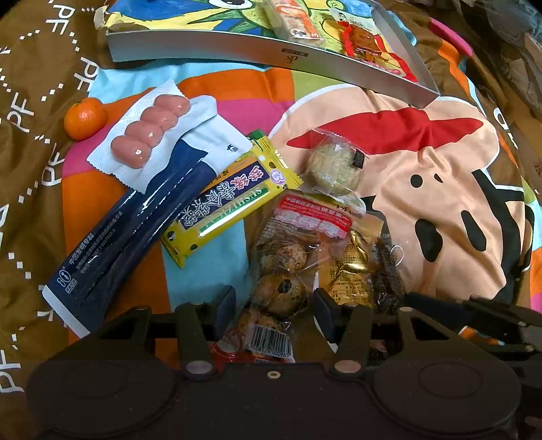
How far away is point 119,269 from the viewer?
4.94 inches

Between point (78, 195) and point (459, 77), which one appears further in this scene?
point (459, 77)

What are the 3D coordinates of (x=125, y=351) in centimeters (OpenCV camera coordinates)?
(-4.4, 3.5, 6.0)

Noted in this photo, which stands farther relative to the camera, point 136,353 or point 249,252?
point 249,252

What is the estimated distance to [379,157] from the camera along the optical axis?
0.228m

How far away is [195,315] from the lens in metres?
0.087

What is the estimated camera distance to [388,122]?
22.7cm

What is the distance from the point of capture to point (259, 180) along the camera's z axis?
6.91 inches

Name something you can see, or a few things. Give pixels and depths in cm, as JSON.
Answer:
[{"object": "yellow bar", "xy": [232, 203], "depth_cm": 16.7}, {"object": "navy pouch", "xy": [135, 233], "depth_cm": 13.1}, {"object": "dark jerky packet", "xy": [386, 270], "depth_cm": 18.1}, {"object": "small orange", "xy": [84, 118], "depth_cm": 13.2}, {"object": "silver box", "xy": [271, 54], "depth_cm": 18.2}, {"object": "sausage pack", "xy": [152, 132], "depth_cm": 14.0}]

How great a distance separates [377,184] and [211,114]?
0.525 ft

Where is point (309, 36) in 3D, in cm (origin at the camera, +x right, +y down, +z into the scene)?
(3.2, -17.9, 17.7)

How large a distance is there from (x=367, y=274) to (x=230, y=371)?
14.3 centimetres

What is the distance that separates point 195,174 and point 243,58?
0.126m

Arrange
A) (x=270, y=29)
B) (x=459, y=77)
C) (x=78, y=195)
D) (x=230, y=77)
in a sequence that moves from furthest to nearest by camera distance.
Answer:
1. (x=459, y=77)
2. (x=270, y=29)
3. (x=230, y=77)
4. (x=78, y=195)

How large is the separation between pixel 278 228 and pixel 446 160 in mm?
219

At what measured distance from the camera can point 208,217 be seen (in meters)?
0.160

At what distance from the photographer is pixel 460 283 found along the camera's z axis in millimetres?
192

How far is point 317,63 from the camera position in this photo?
7.56 inches
